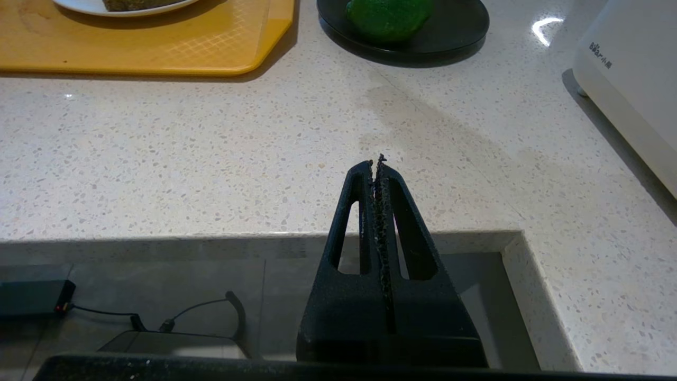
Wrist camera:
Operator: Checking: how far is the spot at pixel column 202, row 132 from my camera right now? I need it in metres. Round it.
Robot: 0.29
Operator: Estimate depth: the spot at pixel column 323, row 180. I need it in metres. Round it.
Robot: 0.26
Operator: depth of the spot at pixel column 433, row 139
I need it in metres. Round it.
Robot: 0.30
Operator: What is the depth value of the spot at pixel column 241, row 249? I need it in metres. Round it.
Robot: 0.24
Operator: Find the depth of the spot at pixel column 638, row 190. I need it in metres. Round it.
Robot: 0.28
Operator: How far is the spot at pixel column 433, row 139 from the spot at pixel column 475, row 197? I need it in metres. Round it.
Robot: 0.06
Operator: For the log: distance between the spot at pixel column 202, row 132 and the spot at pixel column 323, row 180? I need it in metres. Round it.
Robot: 0.11
